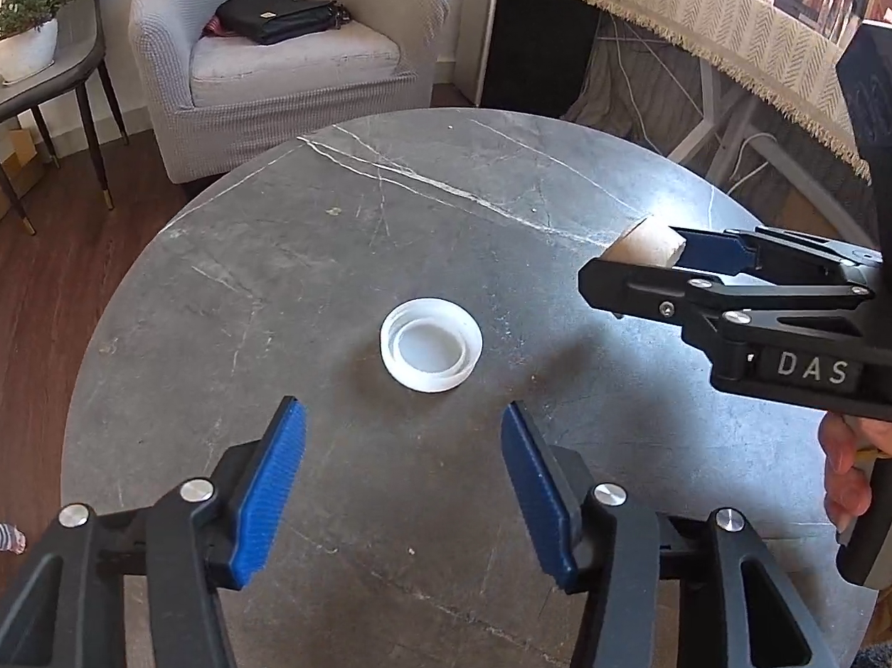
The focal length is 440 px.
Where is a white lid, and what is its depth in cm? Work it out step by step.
Location: (432, 347)
Edge pixels: (380, 345), (482, 345)
Size in pixels = 482 − 380 = 102 px
Actual size ≈ 4.1 cm
Depth = focal length × actual size / size in pixels = 440 × 4.1 / 102 = 17.7 cm
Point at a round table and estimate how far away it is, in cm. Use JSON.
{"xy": [264, 279], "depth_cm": 20.1}
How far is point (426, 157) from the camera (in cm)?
27.8
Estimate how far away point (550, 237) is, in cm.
23.3
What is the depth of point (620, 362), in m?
0.180
